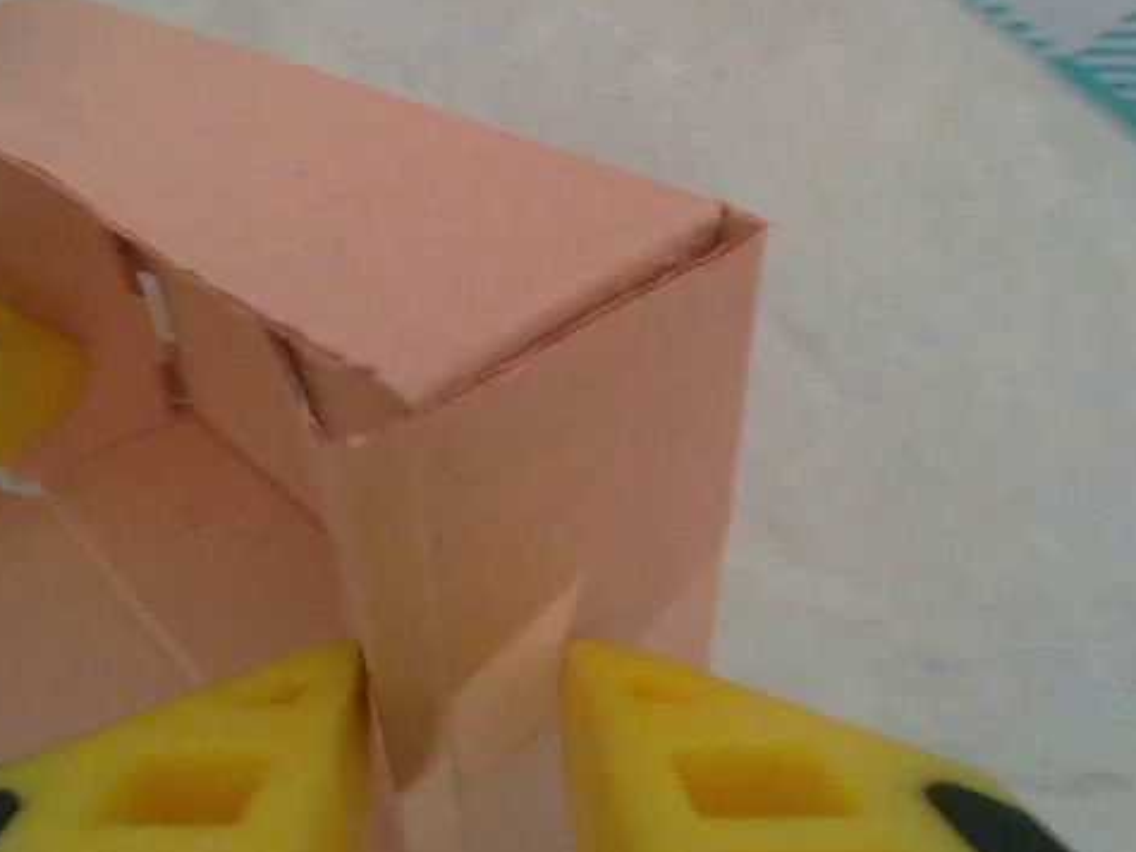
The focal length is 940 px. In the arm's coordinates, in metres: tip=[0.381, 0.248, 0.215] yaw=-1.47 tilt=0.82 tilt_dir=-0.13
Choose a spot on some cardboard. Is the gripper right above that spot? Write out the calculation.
Cardboard: at (426, 410)
Spot straight below the gripper: (465, 690)
Offset right in the image ~ -0.010 m
Offset up in the image ~ 0.020 m
Image right, in the arm's axes = (cos(yaw), sin(yaw)) = (cos(-1.47), sin(-1.47)) = (0.101, -0.995)
Image up, in the arm's axes = (-sin(yaw), cos(yaw)) = (0.995, 0.101)
Move = offset right * image right + offset up * image up = -0.010 * (0.101, -0.995) + 0.020 * (0.995, 0.101) = (0.019, 0.012) m
Target = tip + move = (0.381, 0.248) + (0.019, 0.012) = (0.400, 0.260) m
Distance to move = sqrt(0.019**2 + 0.012**2) = 0.022 m
Lined up (within 0.02 m)? 0.022 >= 0.02, so no
